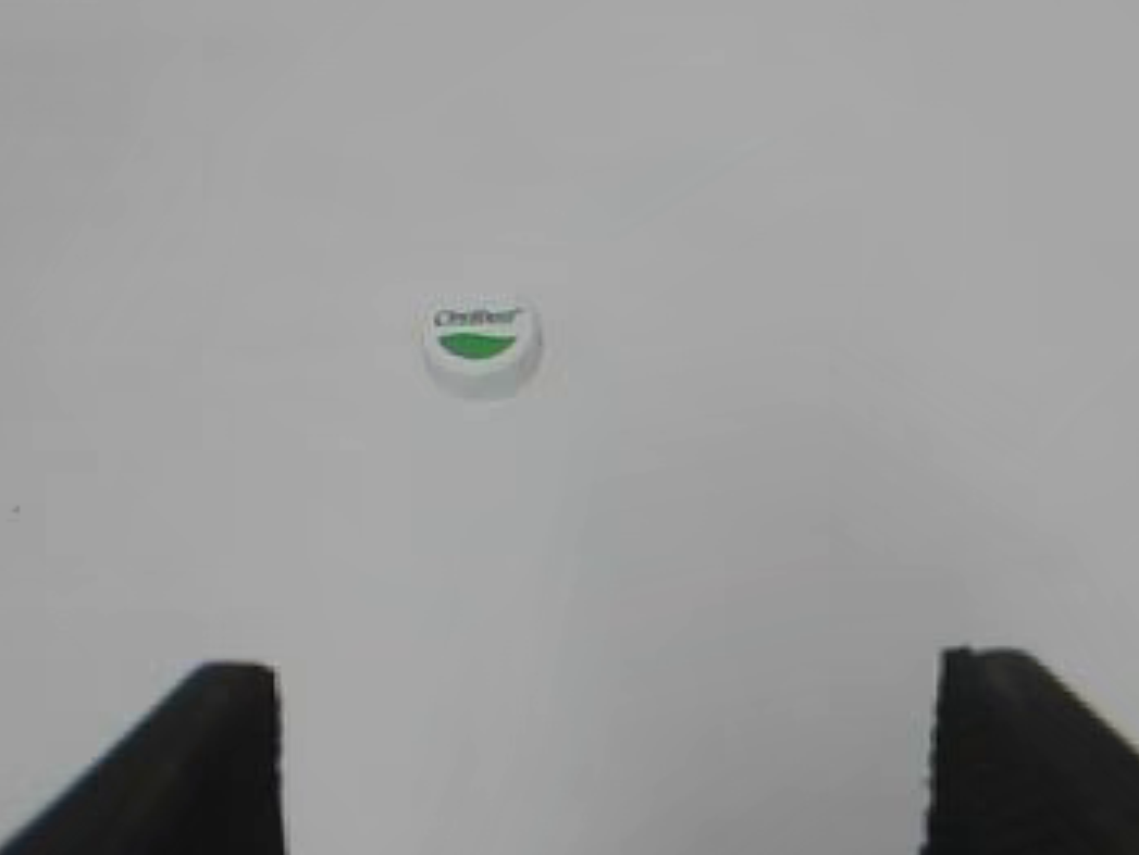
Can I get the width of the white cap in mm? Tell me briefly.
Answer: Best guess: 31 mm.
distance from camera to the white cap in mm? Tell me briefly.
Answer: It's roughly 441 mm from the lens.
